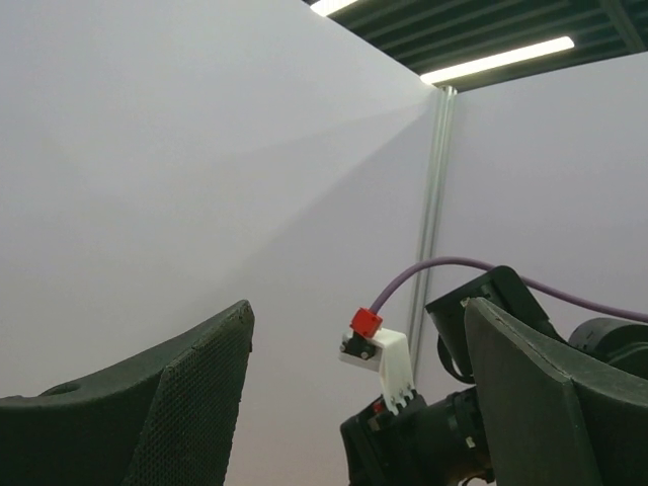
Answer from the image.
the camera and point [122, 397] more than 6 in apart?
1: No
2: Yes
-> 1
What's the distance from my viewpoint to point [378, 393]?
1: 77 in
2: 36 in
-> 2
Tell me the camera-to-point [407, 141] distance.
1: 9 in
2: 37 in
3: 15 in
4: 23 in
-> 2
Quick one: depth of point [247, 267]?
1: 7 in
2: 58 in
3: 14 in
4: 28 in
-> 4
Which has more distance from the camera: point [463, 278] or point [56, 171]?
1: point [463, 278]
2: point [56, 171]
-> 1
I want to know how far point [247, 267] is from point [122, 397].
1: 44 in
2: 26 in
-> 2
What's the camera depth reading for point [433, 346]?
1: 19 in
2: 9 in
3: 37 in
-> 3
